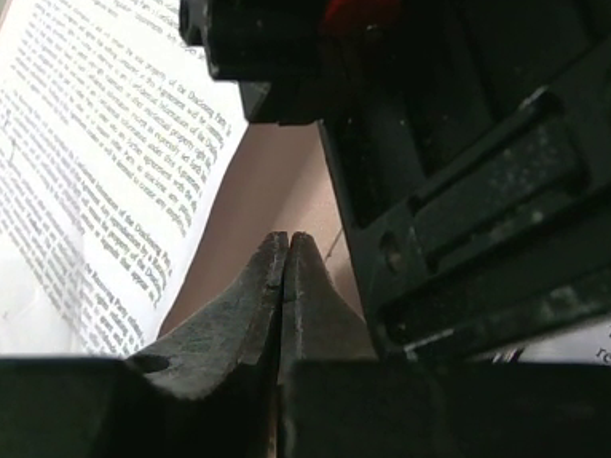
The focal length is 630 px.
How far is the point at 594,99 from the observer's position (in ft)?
0.129

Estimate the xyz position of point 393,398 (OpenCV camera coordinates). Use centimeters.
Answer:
(0.5, 0.9, 3.3)

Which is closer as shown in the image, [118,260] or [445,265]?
[445,265]

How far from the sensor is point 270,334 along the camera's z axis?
89 mm

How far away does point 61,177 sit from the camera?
24.8 centimetres

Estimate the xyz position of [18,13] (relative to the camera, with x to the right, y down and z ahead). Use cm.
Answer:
(-13.6, -10.2, 28.8)

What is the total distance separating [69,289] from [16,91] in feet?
0.345

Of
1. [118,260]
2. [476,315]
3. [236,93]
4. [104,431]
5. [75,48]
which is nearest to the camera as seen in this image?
[104,431]

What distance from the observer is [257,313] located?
9.6 cm

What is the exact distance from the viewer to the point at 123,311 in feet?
0.700

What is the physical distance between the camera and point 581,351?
0.123m

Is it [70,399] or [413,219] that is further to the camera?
[413,219]

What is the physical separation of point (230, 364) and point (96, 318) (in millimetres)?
161

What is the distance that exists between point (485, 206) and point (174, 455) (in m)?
0.030

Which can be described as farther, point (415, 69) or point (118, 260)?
point (118, 260)

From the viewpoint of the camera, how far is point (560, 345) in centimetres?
12.6

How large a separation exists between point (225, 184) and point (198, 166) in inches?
0.54

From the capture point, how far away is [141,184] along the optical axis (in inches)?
8.41

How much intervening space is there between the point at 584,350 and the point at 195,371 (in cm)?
8.3

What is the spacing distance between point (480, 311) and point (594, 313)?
0.013 meters

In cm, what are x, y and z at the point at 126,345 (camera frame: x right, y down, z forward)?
(-5.8, 3.8, 21.0)

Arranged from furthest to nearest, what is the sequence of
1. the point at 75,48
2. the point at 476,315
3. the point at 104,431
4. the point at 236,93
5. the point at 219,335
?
1. the point at 75,48
2. the point at 236,93
3. the point at 219,335
4. the point at 476,315
5. the point at 104,431

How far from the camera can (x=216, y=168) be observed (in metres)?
0.190
